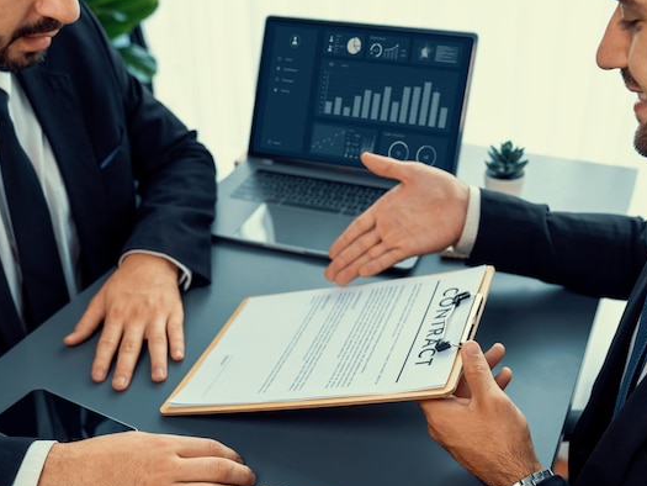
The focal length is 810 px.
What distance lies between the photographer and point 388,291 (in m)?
1.24

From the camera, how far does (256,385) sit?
1075mm

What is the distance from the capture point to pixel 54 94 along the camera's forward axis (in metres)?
1.54

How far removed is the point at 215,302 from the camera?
1.32m

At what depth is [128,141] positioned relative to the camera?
1702mm

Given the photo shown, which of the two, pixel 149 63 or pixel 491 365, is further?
pixel 149 63

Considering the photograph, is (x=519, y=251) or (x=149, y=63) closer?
(x=519, y=251)

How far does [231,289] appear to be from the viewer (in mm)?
1353

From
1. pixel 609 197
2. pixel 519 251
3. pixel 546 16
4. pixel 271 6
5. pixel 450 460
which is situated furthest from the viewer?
pixel 271 6

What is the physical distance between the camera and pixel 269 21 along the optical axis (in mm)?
1562

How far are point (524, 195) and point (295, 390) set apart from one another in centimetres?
78

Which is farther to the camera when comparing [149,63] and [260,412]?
[149,63]

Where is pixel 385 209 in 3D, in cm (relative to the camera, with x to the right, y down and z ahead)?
(10, -6, 134)

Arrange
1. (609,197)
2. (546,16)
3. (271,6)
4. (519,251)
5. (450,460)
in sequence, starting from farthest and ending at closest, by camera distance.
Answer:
(271,6) → (546,16) → (609,197) → (519,251) → (450,460)

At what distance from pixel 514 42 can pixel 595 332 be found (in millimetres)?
925

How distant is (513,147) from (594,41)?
97 cm

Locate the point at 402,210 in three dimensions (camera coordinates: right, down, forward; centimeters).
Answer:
(13, -5, 134)

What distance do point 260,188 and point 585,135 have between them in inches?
50.7

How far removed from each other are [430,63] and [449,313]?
22.6 inches

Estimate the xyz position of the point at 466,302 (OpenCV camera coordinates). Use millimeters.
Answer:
(195, 82, 1108)

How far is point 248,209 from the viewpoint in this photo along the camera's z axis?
5.13ft

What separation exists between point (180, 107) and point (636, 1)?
258 centimetres

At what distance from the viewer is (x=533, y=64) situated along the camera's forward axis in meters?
2.48
